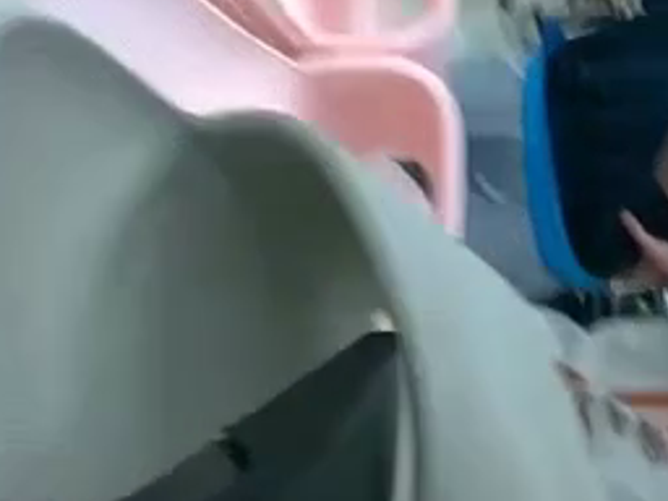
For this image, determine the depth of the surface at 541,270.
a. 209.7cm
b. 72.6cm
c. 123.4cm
c
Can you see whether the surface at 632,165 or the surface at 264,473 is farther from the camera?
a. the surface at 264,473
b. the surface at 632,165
b
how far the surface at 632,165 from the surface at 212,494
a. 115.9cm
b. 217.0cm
a
